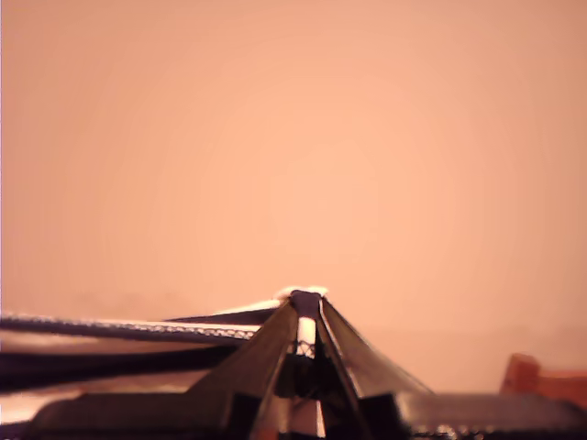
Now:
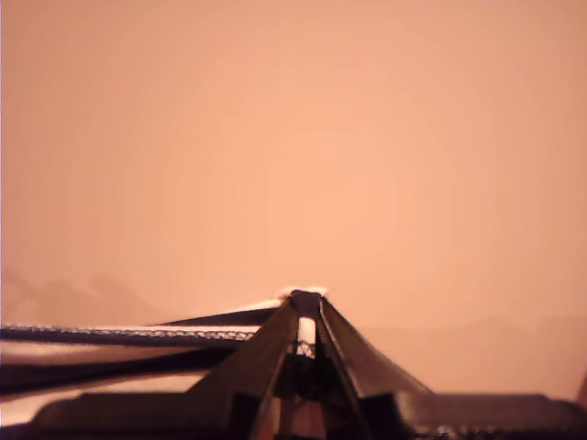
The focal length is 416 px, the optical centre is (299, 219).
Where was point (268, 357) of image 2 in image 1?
on the gripper
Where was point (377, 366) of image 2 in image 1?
on the gripper
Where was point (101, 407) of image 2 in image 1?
on the gripper
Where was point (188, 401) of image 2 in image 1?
on the gripper
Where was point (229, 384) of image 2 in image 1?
on the gripper
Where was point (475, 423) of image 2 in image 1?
on the gripper
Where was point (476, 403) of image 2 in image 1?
on the gripper
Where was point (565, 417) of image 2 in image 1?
on the gripper
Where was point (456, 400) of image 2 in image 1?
on the gripper
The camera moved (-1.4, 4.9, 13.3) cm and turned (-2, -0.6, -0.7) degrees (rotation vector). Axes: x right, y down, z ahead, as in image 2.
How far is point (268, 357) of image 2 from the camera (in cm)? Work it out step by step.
Match in image 1: it moves with the camera, so can't triangulate
Estimated depth ≈ 9.1 cm
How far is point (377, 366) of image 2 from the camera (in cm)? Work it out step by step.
Match in image 1: it moves with the camera, so can't triangulate
Estimated depth ≈ 8.8 cm
